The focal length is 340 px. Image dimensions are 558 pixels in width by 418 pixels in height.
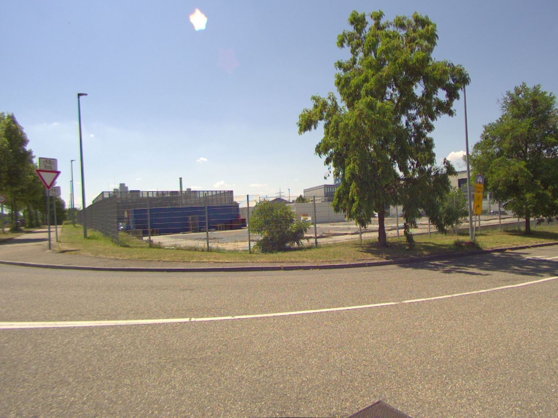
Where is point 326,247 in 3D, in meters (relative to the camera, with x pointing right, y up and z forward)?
(2.19, -1.66, 15.48)

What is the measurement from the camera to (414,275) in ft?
29.4

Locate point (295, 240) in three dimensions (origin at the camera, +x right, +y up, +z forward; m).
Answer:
(0.67, -1.18, 13.53)

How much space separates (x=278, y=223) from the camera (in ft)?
45.1

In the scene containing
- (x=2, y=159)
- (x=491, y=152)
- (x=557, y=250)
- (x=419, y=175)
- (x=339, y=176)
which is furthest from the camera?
(x=491, y=152)

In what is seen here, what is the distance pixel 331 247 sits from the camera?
1542 cm

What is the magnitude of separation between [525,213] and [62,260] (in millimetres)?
22607

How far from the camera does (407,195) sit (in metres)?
12.1

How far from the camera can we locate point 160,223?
3892cm

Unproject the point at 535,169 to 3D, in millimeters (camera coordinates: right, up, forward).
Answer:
(14673, 2176, 18880)

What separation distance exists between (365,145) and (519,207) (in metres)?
18.2

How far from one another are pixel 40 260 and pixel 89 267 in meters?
3.72

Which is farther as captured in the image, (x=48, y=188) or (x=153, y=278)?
(x=48, y=188)

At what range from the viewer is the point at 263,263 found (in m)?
10.5

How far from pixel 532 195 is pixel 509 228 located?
679 cm

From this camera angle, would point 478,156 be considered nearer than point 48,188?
No

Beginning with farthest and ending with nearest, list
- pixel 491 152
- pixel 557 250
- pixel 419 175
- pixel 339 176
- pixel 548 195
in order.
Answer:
pixel 491 152 > pixel 548 195 > pixel 557 250 > pixel 339 176 > pixel 419 175

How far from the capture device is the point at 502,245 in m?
14.7

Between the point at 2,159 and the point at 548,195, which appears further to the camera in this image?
the point at 2,159

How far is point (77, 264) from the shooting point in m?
11.3

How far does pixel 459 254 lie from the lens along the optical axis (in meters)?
12.3

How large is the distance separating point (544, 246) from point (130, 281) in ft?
58.3

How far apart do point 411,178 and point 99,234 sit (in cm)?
1718
